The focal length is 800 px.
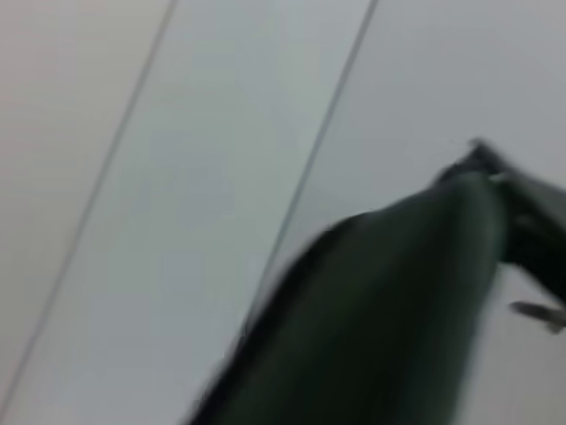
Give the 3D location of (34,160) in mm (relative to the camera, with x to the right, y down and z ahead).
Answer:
(-183, -39, 587)

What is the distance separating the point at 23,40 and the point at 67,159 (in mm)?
101

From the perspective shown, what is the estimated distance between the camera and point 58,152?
606 mm

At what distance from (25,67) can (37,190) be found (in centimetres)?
9.3

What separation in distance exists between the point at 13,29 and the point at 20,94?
4.5 cm

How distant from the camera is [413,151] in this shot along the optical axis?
942 millimetres

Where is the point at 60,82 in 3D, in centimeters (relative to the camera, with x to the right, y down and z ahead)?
(-16.5, -9.6, 59.0)

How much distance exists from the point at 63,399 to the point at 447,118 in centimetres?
54.0

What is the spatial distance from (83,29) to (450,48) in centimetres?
50.6

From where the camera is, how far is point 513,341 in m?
0.915

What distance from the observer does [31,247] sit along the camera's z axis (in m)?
0.606

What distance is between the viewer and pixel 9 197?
0.576 meters

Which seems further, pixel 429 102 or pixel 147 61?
pixel 429 102

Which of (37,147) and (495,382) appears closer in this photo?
(37,147)

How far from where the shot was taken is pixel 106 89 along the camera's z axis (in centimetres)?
63.3

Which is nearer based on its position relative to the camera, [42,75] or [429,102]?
[42,75]

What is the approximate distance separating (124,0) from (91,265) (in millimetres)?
216

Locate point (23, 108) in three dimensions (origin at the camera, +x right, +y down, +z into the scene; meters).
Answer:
(-0.185, -0.074, 0.567)

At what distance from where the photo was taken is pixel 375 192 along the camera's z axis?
3.057ft

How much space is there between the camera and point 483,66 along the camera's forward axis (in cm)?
96.4

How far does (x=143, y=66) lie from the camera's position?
0.666 metres
